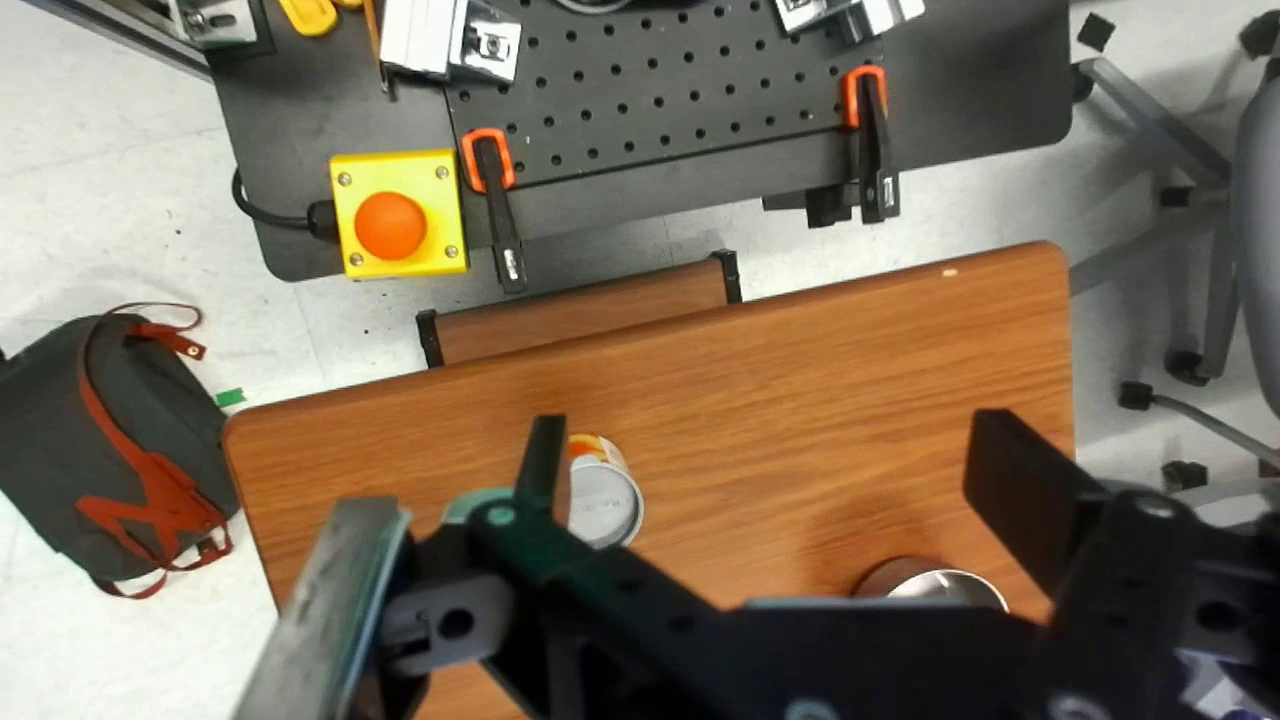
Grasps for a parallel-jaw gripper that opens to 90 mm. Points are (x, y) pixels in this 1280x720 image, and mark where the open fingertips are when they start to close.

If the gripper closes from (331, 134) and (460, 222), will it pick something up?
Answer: No

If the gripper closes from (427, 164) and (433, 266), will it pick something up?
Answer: No

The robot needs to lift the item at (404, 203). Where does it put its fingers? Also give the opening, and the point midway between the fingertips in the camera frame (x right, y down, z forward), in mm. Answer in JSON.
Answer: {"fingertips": [[328, 221], [477, 212]], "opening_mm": 90, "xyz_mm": [-149, -91, 457]}

